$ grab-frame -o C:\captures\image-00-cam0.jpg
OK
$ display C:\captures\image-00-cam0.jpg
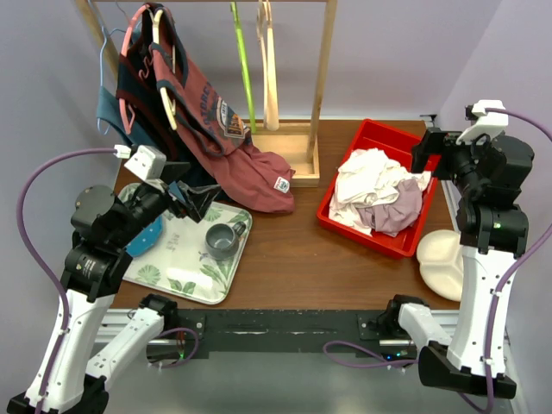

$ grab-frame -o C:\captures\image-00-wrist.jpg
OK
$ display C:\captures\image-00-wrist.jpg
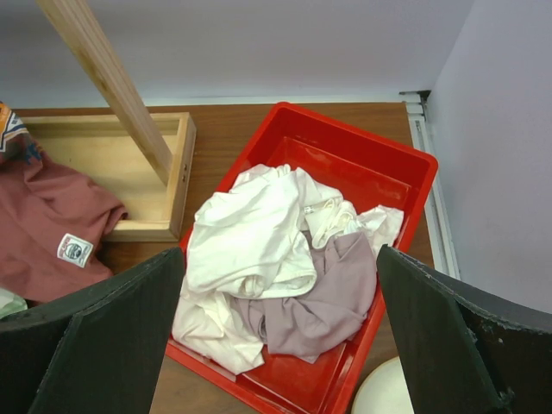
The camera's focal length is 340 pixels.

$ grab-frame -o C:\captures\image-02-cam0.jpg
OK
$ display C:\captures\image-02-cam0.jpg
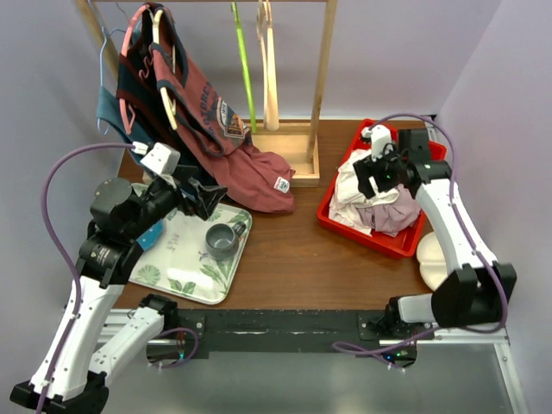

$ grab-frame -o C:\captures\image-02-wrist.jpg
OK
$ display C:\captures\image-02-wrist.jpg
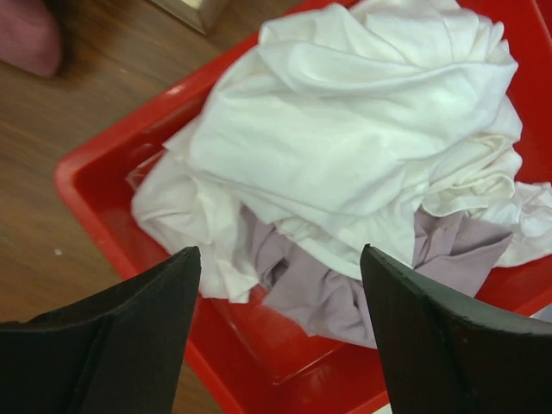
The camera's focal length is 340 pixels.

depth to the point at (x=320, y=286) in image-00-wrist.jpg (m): 0.46
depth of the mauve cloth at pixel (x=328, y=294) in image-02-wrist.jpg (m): 0.26
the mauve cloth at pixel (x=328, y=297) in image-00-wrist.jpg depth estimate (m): 0.45
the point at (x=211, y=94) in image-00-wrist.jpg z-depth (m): 0.73
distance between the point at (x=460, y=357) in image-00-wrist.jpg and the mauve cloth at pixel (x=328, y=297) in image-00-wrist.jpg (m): 0.38
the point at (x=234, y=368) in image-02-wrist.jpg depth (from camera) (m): 0.29
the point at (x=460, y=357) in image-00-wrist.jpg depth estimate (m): 0.08
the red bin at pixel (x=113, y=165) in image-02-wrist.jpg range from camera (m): 0.26
